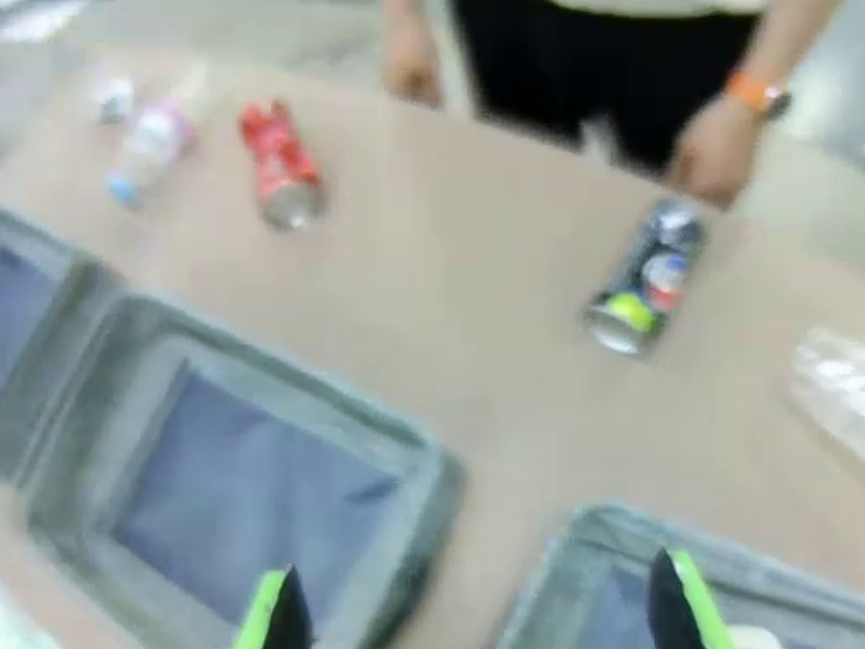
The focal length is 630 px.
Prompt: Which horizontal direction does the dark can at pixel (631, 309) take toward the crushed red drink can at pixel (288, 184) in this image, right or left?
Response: left

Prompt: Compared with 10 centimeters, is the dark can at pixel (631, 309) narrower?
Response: Yep

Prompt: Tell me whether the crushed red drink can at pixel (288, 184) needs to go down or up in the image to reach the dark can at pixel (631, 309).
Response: down

